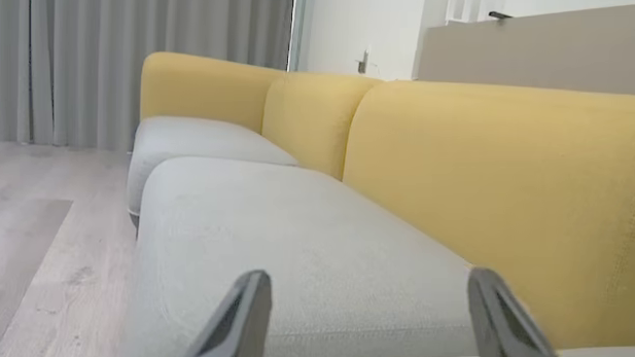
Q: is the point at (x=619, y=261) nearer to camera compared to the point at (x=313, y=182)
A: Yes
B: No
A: A
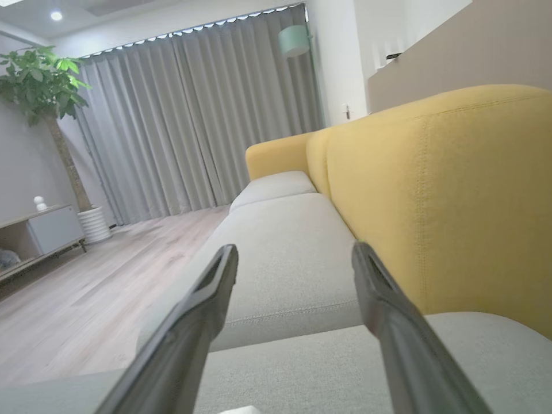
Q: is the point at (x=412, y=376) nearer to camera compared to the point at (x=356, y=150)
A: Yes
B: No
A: A
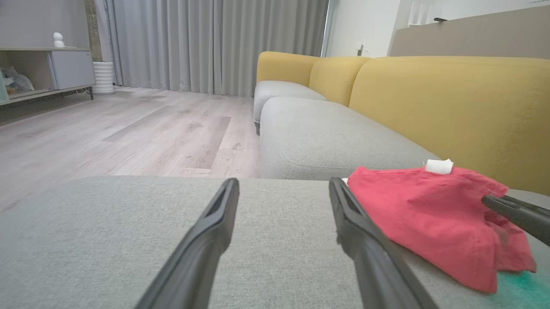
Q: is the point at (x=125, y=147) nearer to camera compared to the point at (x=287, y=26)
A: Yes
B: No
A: A
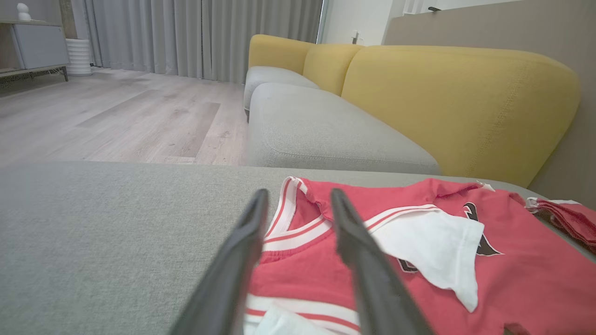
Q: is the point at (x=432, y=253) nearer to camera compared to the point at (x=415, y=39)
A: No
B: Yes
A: B
